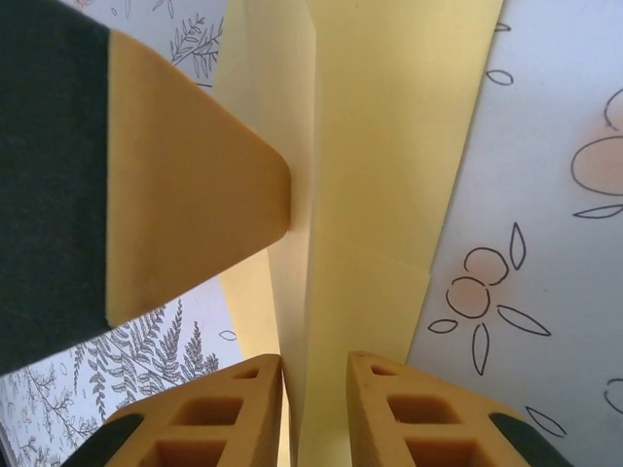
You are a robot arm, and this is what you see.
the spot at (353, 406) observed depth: 3.3 inches.
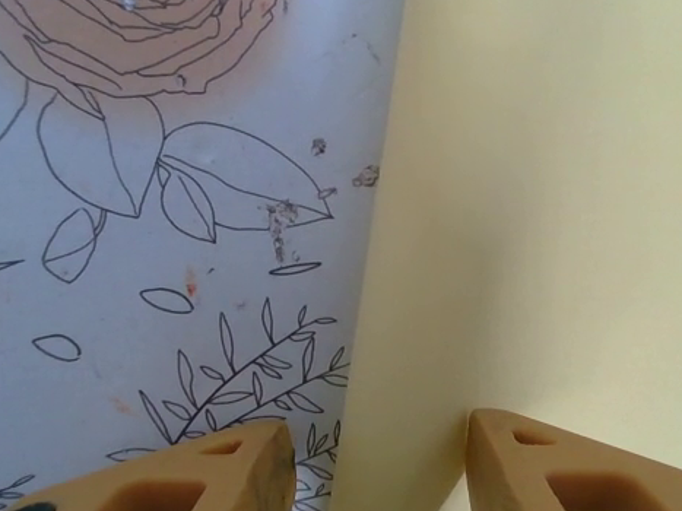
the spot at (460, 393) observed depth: 4.0 inches.
